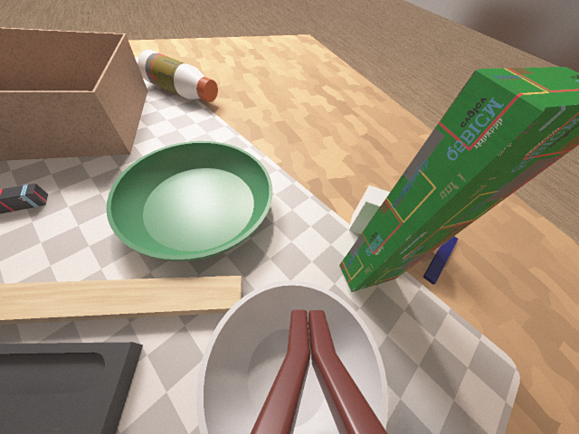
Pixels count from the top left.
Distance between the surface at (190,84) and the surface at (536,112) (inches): 14.3
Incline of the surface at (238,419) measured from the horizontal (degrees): 57
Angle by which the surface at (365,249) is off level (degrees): 90
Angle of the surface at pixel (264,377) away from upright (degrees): 90
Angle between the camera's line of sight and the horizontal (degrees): 54
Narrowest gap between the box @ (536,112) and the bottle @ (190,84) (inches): 11.6
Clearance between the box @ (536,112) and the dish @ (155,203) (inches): 3.1
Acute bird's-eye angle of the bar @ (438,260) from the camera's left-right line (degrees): 47
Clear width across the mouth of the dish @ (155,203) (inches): 5.5
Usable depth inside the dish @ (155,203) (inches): 0.9
